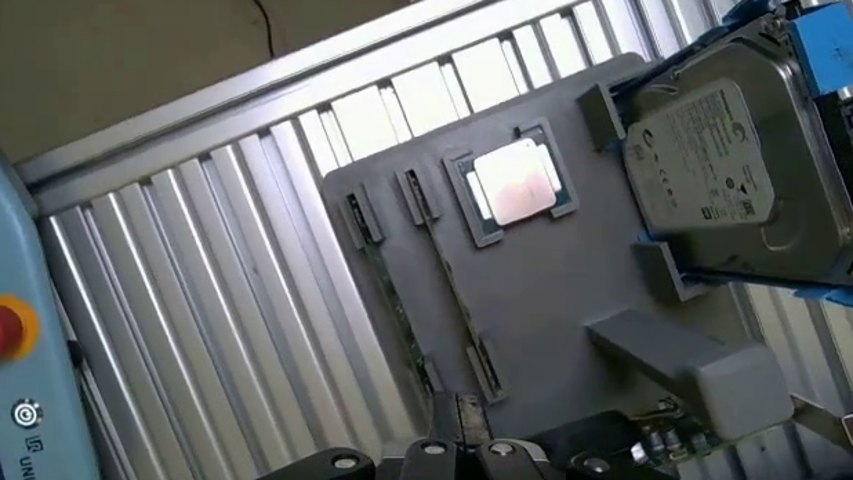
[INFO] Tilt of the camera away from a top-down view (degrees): 0°
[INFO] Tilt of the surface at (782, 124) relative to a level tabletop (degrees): 86°
